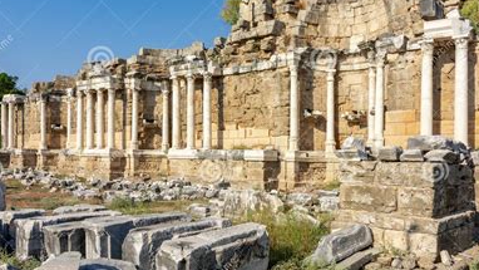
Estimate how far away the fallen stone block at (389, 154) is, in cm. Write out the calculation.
Edge pixels: (377, 153), (402, 153)
True size ≈ 35.3 cm
Size in pixels = 402 − 377 = 25 px
Focal length ≈ 460 px
Distance from the camera = focal length × true size / size in pixels = 460 × 35.3 / 25 = 649.5 cm
